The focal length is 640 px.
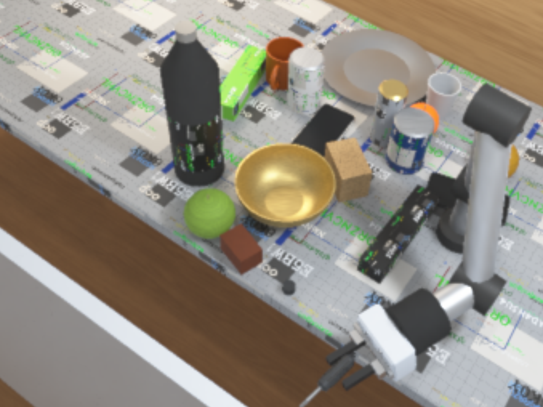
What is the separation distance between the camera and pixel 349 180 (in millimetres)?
1086

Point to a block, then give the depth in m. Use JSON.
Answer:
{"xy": [241, 249], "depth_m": 1.025}

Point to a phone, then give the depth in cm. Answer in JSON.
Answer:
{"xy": [324, 128], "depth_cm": 122.7}

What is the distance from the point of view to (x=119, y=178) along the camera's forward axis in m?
1.16

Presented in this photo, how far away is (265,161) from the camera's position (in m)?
1.14

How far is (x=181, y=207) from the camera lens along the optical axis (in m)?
1.12

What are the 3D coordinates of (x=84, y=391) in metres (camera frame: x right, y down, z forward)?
(-0.276, 0.279, 1.024)

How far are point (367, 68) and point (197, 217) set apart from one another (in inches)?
21.31

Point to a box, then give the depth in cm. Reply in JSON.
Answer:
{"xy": [348, 169], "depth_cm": 109.1}

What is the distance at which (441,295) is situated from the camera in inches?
34.30

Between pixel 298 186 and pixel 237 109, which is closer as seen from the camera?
pixel 298 186

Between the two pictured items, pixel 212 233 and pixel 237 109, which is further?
pixel 237 109

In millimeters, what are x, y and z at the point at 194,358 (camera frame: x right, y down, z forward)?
(-185, 377, 1642)

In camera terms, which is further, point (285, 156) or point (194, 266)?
point (194, 266)

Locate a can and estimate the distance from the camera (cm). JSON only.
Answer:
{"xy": [409, 140], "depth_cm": 109.4}

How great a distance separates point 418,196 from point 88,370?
577 mm

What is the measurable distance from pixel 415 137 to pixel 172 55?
1.399 feet

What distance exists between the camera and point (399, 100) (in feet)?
3.63

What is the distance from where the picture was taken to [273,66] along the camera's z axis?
1.26 m

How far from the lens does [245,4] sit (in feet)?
4.82

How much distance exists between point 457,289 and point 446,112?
48.5cm
